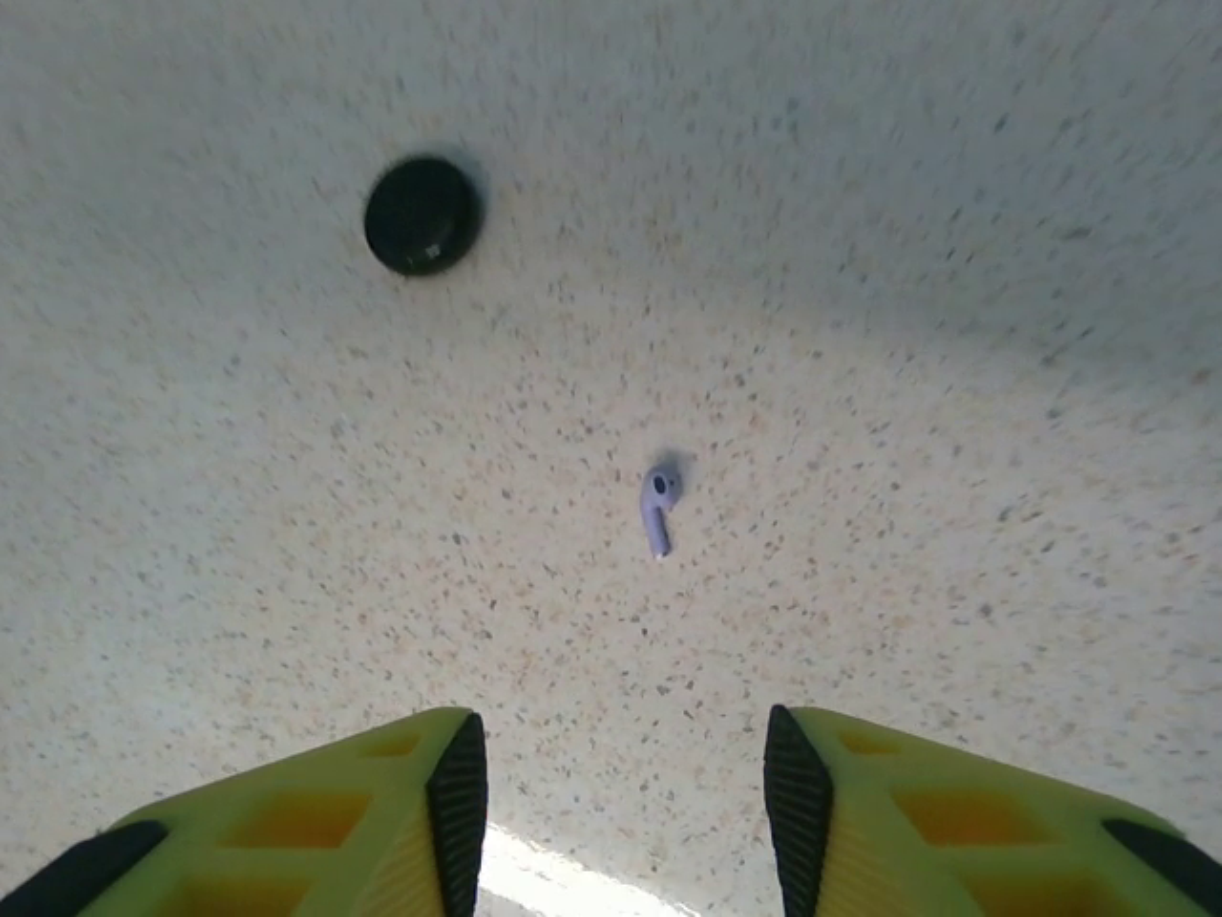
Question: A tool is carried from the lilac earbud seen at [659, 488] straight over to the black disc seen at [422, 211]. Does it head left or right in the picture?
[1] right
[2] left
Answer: [2] left

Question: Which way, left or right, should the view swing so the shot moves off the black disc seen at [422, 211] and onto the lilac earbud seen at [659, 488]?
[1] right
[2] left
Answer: [1] right

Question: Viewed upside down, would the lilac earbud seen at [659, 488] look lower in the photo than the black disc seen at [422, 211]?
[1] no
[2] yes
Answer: [1] no

